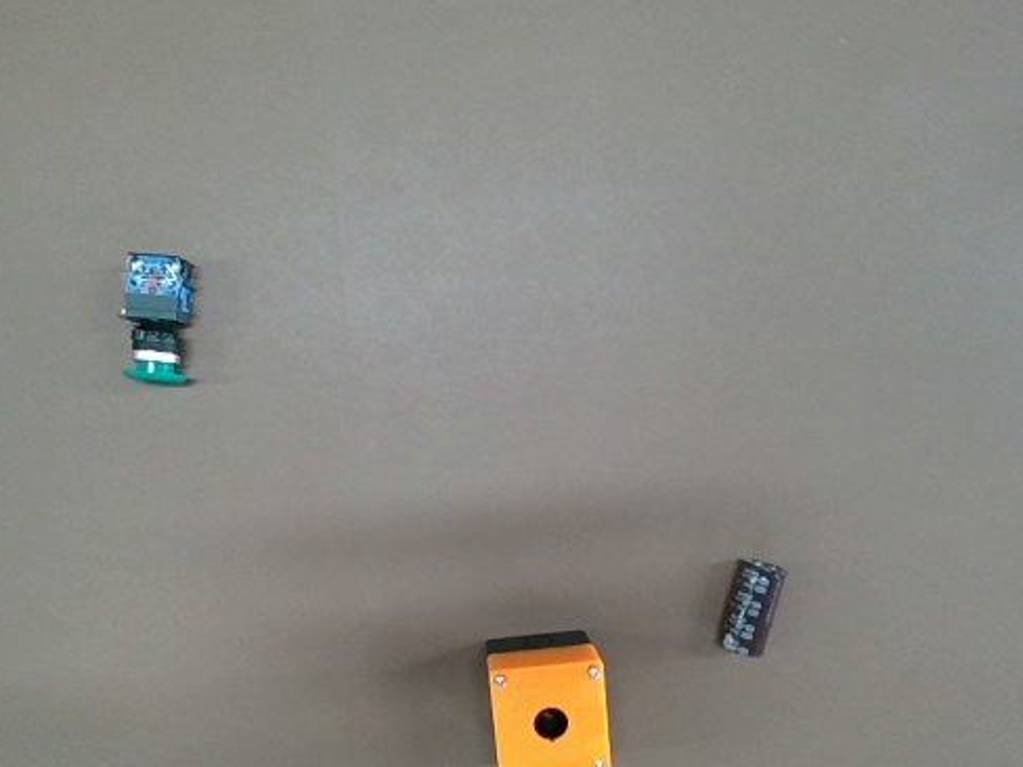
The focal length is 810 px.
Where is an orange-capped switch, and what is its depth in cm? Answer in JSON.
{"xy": [546, 677], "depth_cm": 50.9}
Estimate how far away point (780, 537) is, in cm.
56.0
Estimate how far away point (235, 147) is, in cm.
51.4
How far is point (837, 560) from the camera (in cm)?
56.3
